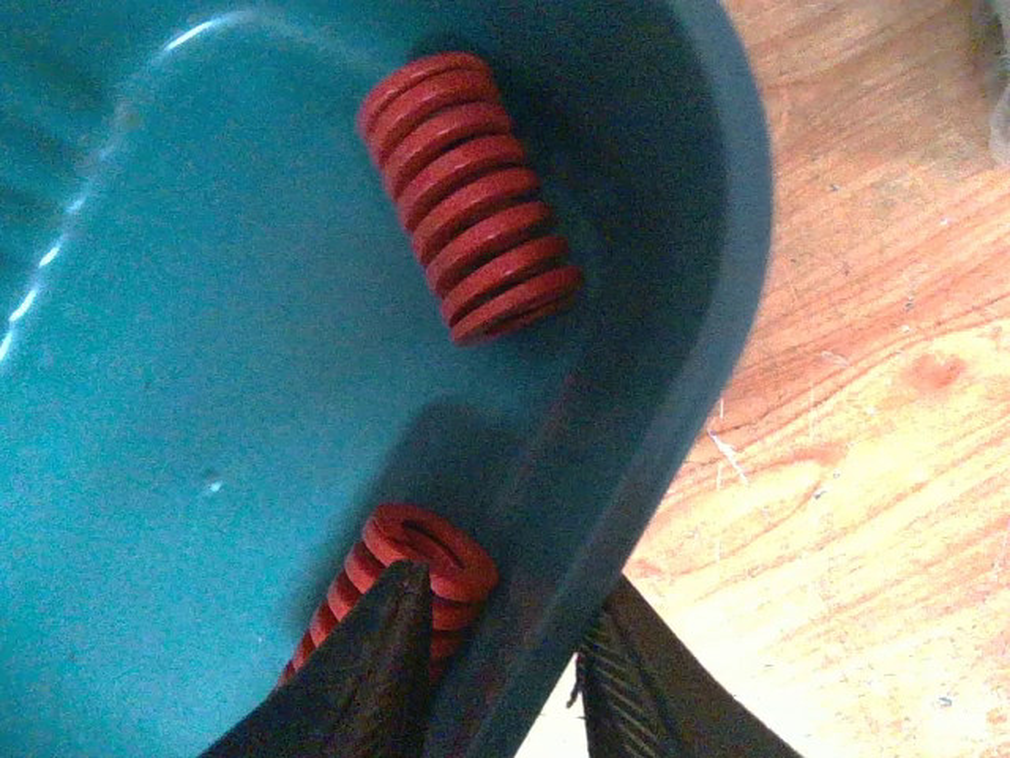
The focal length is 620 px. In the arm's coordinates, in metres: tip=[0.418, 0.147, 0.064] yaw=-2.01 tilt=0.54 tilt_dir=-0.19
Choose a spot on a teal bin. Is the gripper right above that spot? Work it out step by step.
Teal bin: pixel (232, 371)
Spot straight below the gripper: (527, 548)
Gap right in the picture ≈ -0.074 m
Gap up in the picture ≈ 0.037 m
Picture right, in the arm's axes = (cos(yaw), sin(yaw)) = (cos(-2.01), sin(-2.01)) = (-0.425, -0.905)
Picture up, in the arm's axes = (-sin(yaw), cos(yaw)) = (0.905, -0.425)
Move = gap right * picture right + gap up * picture up = -0.074 * (-0.425, -0.905) + 0.037 * (0.905, -0.425) = (0.065, 0.051) m
Target = tip + move = (0.418, 0.147) + (0.065, 0.051) = (0.483, 0.198) m
Length of the move = sqrt(0.065^2 + 0.051^2) = 0.083 m
Lined up (within 0.02 m)? 0.083 >= 0.02, so no
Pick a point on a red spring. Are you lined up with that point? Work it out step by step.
Red spring: pixel (447, 153)
Spot straight below the gripper: (527, 548)
Gap right in the picture ≈ -0.014 m
Gap up in the picture ≈ 0.076 m
Picture right, in the arm's axes = (cos(yaw), sin(yaw)) = (cos(-2.01), sin(-2.01)) = (-0.425, -0.905)
Picture up, in the arm's axes = (-sin(yaw), cos(yaw)) = (0.905, -0.425)
Move = gap right * picture right + gap up * picture up = -0.014 * (-0.425, -0.905) + 0.076 * (0.905, -0.425) = (0.075, -0.020) m
Target = tip + move = (0.418, 0.147) + (0.075, -0.020) = (0.493, 0.127) m
Length of the move = sqrt(0.075^2 + (-0.020)^2) = 0.078 m
Lined up (within 0.02 m)? 0.078 >= 0.02, so no
